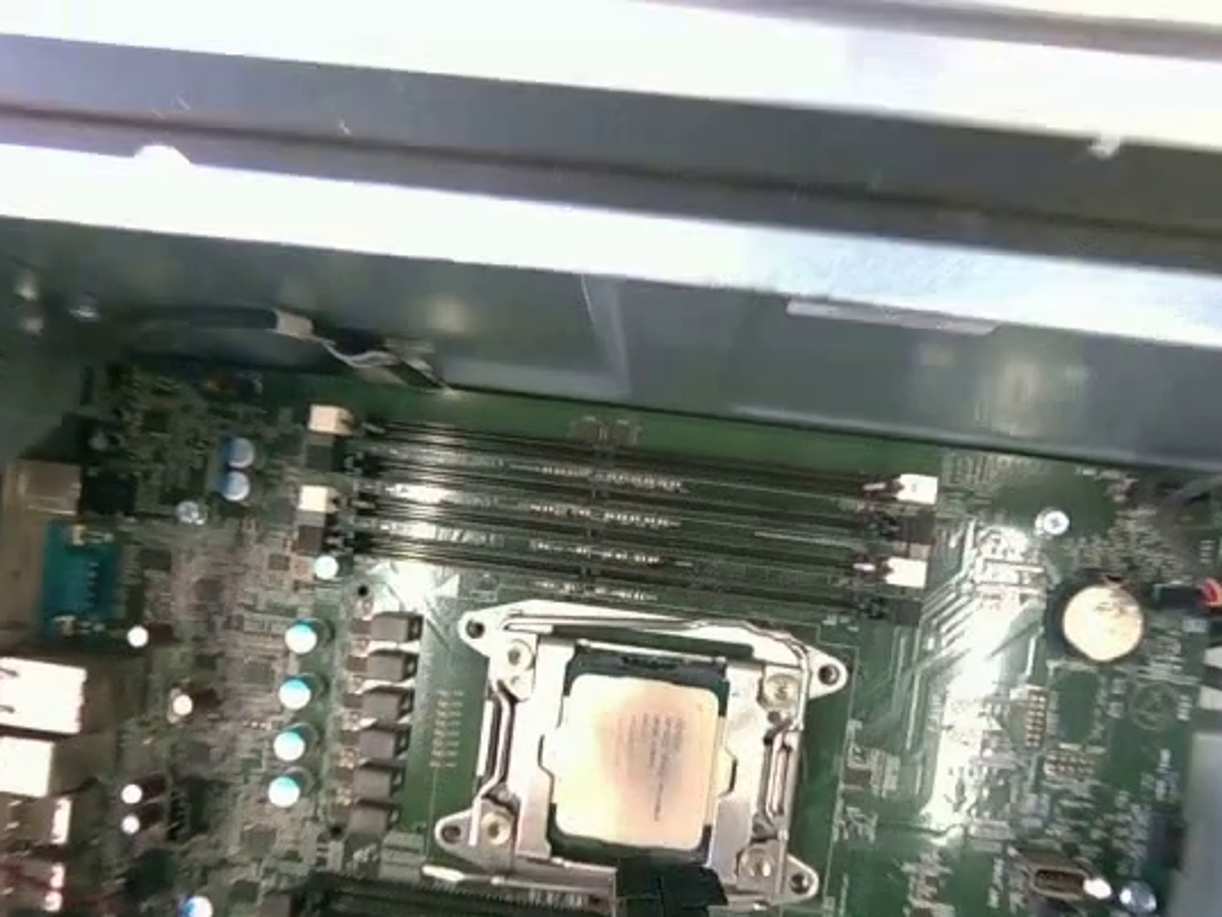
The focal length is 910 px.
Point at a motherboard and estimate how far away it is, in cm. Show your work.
Position in the image: (479, 644)
Endpoints: (127, 724), (1180, 805)
Apparent size = sqrt((1180 - 127)**2 + (805 - 724)**2) = 1056 px
Physical size ~ 28.8 cm
Distance from the camera = focal length * physical size / apparent size = 910 * 28.8 / 1056 = 24.8 cm
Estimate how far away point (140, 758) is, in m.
0.25
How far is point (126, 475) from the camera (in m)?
0.25
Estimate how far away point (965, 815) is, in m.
0.24
